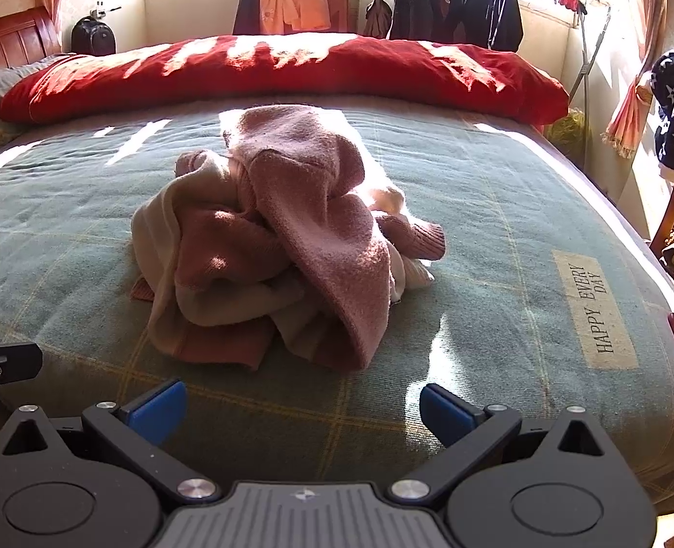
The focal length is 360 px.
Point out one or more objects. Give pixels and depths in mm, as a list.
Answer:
- crumpled pink-and-cream garment (267,253): 218 mm
- ribbed cuff (428,240): 308 mm
- bed (49,257): 312 mm

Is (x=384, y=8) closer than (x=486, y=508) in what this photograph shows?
No

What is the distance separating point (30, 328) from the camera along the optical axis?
0.806 feet

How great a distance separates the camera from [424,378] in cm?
24.5

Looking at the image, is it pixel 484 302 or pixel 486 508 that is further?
pixel 484 302

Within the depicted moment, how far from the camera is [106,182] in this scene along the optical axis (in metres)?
0.45

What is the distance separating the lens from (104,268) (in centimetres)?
30.6

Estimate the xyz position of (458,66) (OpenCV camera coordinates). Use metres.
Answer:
(0.337, -0.558, 0.820)

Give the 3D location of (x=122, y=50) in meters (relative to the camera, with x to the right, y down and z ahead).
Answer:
(-1.414, -1.590, 1.821)

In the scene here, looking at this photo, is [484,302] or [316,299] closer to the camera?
[316,299]

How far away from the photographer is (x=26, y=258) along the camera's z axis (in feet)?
1.03

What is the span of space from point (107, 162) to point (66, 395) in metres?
0.47

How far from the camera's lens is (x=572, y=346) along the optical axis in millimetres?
271

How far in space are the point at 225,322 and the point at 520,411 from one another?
0.22 metres

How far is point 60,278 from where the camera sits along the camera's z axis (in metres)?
0.29

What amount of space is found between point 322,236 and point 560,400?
219 millimetres

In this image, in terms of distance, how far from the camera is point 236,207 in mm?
232

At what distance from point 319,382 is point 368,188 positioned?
156mm
